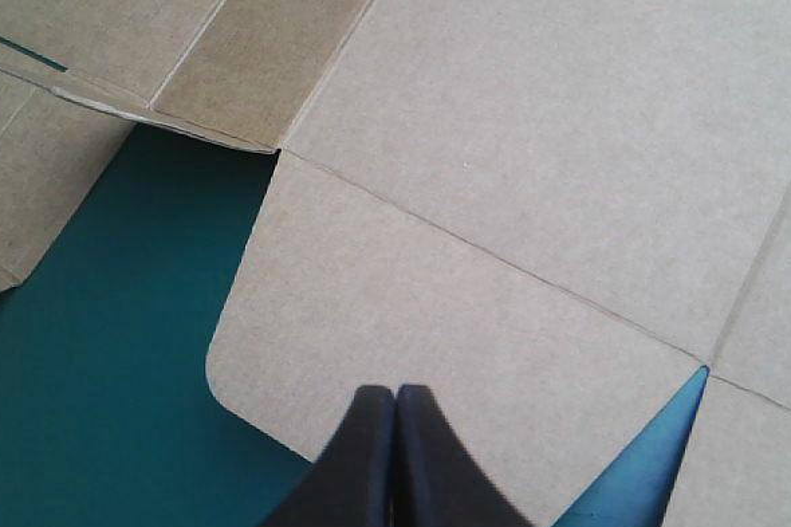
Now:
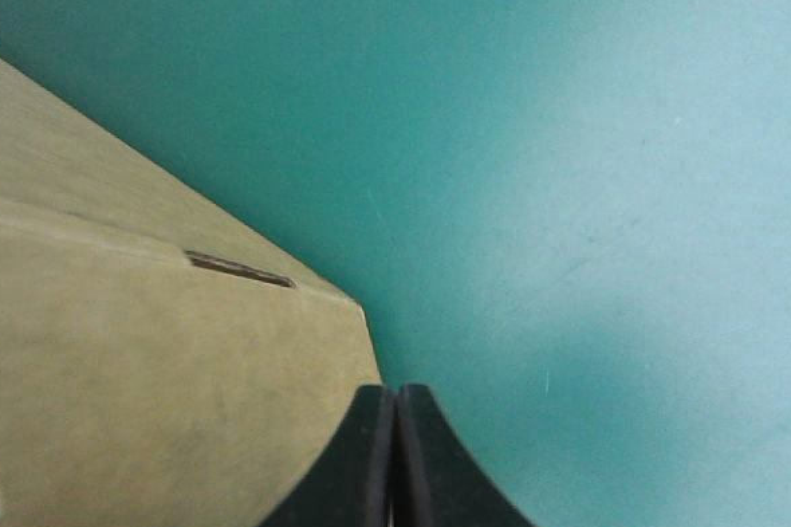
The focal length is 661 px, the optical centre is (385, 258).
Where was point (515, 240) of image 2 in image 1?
out of view
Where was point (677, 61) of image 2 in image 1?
out of view
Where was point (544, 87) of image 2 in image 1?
out of view
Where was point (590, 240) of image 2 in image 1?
out of view
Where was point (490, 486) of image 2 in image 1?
on the gripper
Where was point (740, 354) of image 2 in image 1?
out of view
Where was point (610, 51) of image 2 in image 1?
out of view
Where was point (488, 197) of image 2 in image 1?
out of view
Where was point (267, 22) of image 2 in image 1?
out of view
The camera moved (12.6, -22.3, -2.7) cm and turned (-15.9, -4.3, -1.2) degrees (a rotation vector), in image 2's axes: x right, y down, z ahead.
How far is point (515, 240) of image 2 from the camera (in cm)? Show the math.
In image 1: out of view, so can't triangulate
Depth ≈ 25.0 cm
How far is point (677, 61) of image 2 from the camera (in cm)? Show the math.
In image 1: out of view, so can't triangulate
Depth ≈ 23.5 cm
